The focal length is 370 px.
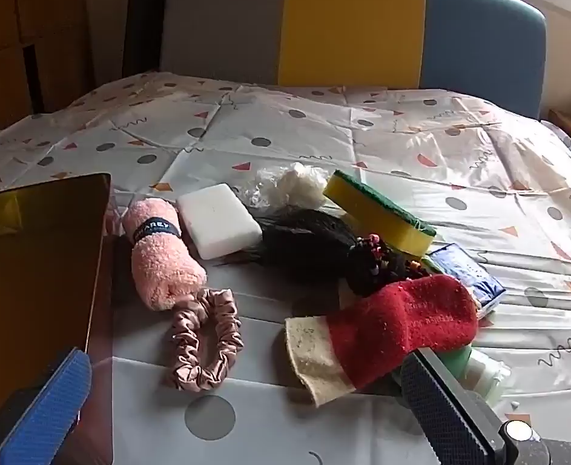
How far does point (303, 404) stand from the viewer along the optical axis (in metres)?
0.221

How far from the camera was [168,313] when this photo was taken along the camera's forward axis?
26.9 centimetres

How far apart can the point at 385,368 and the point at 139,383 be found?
158 millimetres

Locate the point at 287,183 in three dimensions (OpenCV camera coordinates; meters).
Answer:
(0.003, -0.050, 0.384)

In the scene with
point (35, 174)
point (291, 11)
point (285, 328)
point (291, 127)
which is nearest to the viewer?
point (285, 328)

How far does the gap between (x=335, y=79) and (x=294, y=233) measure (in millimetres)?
746

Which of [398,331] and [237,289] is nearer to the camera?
[398,331]

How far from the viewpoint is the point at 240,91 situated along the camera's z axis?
29.24 inches

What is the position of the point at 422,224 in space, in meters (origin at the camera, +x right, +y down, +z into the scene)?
(0.123, -0.008, 0.319)

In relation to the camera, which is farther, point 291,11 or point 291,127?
point 291,11

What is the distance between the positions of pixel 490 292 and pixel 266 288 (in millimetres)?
194

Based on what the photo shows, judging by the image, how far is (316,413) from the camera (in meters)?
0.216

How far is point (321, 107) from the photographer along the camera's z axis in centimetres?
68.4

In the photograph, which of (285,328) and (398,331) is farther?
(285,328)

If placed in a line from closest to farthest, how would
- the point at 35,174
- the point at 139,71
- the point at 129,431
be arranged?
1. the point at 129,431
2. the point at 35,174
3. the point at 139,71

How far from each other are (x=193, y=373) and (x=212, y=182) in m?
0.274

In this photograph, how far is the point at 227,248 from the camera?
317 millimetres

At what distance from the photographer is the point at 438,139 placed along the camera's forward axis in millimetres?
599

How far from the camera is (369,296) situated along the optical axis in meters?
0.253

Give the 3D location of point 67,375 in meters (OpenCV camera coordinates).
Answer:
(-0.058, 0.039, 0.083)

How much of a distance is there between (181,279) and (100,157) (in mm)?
330

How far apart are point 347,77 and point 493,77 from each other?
0.408 metres

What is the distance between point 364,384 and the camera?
0.221 meters
